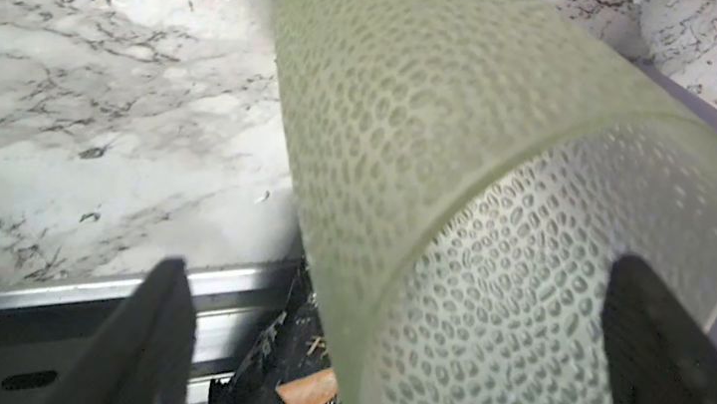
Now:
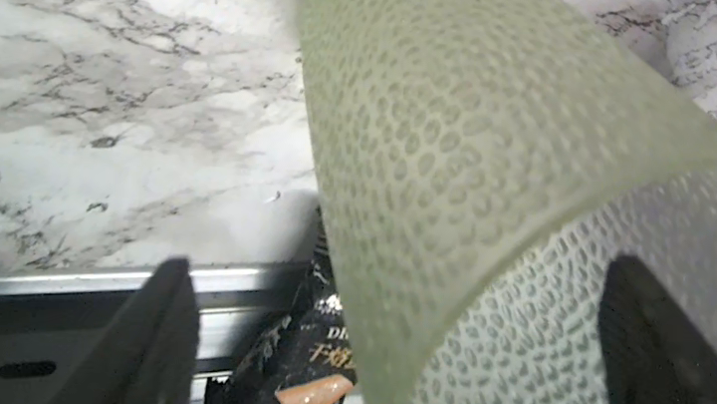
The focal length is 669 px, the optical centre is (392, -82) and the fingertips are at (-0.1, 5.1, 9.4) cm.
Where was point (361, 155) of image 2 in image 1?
[322, 138]
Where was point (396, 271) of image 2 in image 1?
[352, 240]
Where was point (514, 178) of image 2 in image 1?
[453, 142]
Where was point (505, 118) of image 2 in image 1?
[448, 90]
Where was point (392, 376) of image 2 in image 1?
[349, 336]
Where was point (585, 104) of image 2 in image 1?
[521, 71]
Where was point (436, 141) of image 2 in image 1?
[386, 116]
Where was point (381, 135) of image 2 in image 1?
[339, 117]
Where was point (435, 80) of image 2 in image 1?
[387, 61]
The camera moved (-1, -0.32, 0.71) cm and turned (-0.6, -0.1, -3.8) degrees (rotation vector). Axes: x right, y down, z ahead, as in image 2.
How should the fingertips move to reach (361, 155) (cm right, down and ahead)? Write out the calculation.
Match in image 1: (322, 138)
Lens distortion: small
Corrected for the turn = (322, 138) rotated by (0.6, 0.1, 3.8) degrees = (309, 125)
Shift in x = 309 - 361 = -52 px
Pixels from centre = 309 - 392 = -83 px
Depth = (focal length * move right - pixels from centre * move ahead) / shift = (669 * (-1) - (-83) * 0.71) / (-52) = (-669 - (-58.93)) / (-52) = -610.07 / (-52) = 11.7 cm
Right of the camera: about -0.6 cm
Down from the camera: about 3.9 cm
Offset = (right, down, depth) - fingertips = (-0.6, 3.9, 11.7) - (-0.1, 5.1, 9.4) = (-0.5, -1.2, 2.3) cm
If I closed now, would that point be between the fingertips? no
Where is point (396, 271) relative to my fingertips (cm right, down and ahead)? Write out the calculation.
Match in image 1: (352, 240)
Lens distortion: small
Corrected for the turn = (352, 240) rotated by (0.6, 0.1, 3.8) degrees = (332, 228)
Shift in x = 332 - 396 = -64 px
Pixels from centre = 332 - 392 = -60 px
Depth = (focal length * move right - pixels from centre * move ahead) / shift = (669 * (-1) - (-60) * 0.71) / (-64) = (-669 - (-42.6)) / (-64) = -626.4 / (-64) = 9.8 cm
Right of the camera: about 0.1 cm
Down from the camera: about 4.8 cm
Offset = (right, down, depth) - fingertips = (0.1, 4.8, 9.8) - (-0.1, 5.1, 9.4) = (0.2, -0.3, 0.4) cm
If I closed now, would that point be between the fingertips? yes
